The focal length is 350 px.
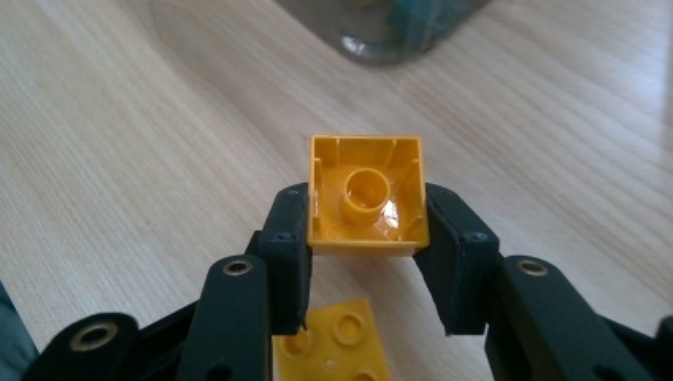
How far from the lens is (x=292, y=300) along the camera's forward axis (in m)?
0.075

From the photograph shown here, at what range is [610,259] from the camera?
0.407 ft

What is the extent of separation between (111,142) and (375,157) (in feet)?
0.417

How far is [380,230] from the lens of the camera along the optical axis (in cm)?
9.4

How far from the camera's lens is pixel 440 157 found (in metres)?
0.143

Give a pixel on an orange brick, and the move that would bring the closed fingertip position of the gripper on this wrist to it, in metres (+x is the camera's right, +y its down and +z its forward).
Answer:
(365, 194), offset (0.000, -0.007, -0.013)

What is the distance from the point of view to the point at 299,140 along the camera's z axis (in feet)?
0.494

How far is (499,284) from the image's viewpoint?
6.9cm

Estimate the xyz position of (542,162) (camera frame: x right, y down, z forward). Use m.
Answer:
(0.084, -0.012, 0.140)

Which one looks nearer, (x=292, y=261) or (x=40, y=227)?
(x=292, y=261)

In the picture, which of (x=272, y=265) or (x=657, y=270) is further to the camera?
(x=657, y=270)

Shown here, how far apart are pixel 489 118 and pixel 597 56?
0.063m

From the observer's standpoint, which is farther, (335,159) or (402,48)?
(402,48)

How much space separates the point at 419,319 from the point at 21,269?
15.7 cm

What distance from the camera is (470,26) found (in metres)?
0.169

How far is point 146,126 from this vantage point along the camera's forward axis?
15.9 centimetres

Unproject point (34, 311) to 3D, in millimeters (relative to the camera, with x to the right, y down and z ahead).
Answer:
(-115, 46, 131)

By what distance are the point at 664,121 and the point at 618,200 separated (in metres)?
0.045
